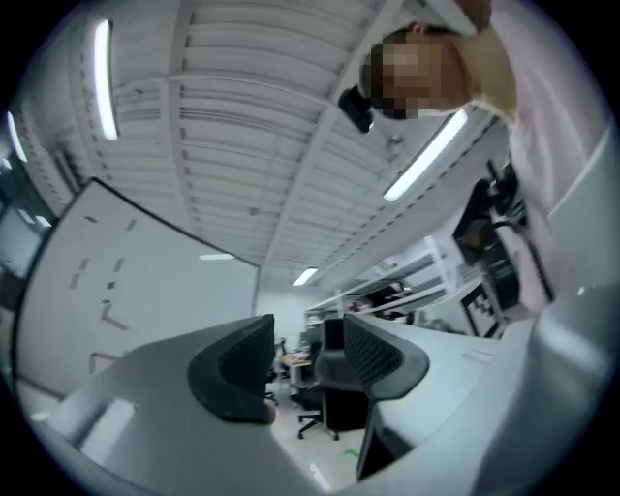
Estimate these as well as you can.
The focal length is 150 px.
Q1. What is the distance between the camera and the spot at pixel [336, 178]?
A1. The depth is 1.921 m.

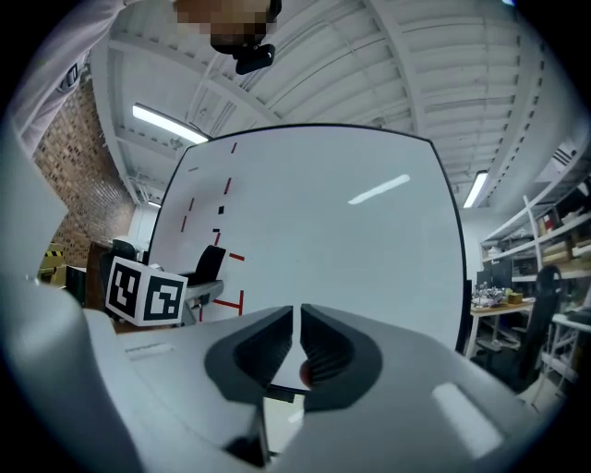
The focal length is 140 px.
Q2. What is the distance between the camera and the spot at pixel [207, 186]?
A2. The depth is 0.464 m.

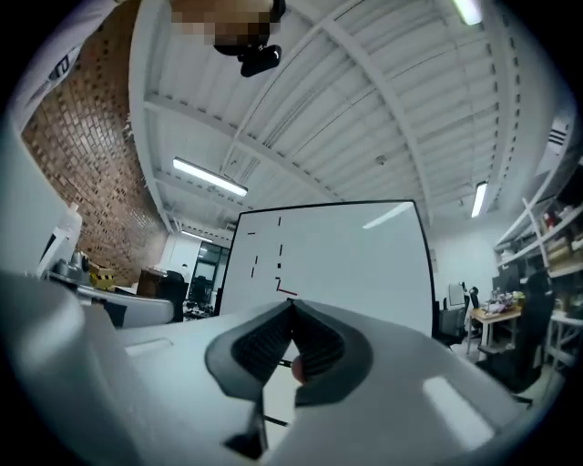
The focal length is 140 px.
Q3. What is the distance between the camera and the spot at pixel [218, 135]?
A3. The depth is 1.367 m.

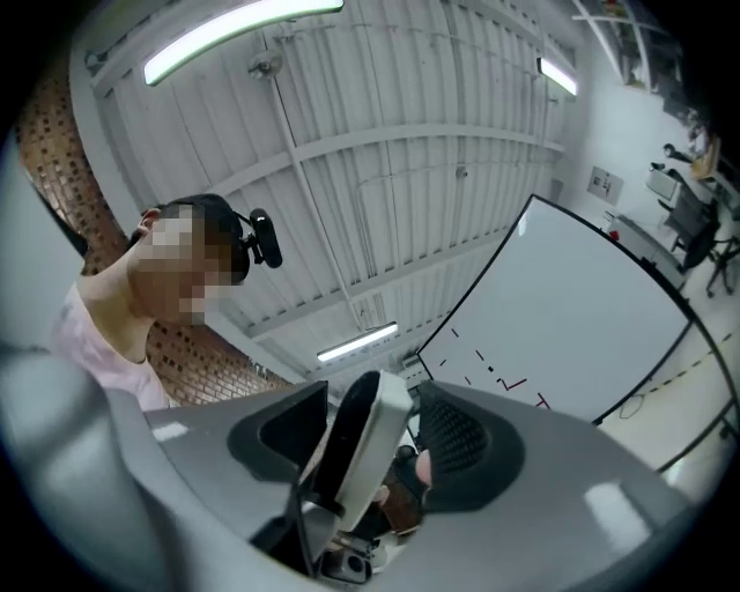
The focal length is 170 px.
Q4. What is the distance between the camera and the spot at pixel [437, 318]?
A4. The depth is 3.679 m.

